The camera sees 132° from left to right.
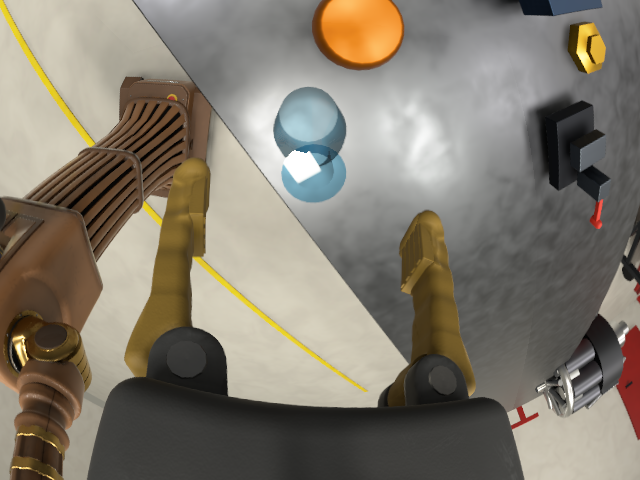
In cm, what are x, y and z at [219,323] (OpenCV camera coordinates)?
(-81.7, 67.9, 208.2)

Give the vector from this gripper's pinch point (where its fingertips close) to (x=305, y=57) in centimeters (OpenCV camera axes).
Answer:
(-1.4, -20.5, 15.2)

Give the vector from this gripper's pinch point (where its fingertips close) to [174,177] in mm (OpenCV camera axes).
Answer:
(-58, -10, -31)

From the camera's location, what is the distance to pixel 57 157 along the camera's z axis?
3.598 feet

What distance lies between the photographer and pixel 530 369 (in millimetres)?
1117

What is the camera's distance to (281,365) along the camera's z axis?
101.16 inches

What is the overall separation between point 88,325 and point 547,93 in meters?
3.608

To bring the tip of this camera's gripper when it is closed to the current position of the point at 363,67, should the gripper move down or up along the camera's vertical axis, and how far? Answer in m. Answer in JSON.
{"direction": "up", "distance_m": 0.185}

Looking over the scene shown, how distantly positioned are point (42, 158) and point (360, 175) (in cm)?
199.7

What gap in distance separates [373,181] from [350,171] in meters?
0.039

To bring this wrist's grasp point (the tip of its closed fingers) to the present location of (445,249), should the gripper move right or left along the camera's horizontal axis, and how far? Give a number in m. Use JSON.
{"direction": "right", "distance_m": 0.061}

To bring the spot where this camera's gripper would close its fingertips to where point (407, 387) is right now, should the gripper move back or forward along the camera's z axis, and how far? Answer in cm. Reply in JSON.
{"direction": "back", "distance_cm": 7.1}

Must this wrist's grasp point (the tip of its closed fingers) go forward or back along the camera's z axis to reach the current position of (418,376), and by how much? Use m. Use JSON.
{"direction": "back", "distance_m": 0.072}

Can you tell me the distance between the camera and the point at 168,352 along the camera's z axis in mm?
50

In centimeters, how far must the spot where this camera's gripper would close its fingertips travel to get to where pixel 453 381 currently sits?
9.9

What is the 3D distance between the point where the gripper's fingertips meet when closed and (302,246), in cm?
150.1

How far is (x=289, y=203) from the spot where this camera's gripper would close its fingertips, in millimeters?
287

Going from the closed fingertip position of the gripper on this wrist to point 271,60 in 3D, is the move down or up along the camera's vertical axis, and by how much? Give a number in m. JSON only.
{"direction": "up", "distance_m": 0.203}

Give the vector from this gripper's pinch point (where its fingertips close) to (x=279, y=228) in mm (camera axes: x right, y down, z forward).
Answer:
(-224, -48, 1407)

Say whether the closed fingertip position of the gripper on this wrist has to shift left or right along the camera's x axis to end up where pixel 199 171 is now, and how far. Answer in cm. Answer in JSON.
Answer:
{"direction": "left", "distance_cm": 4.8}
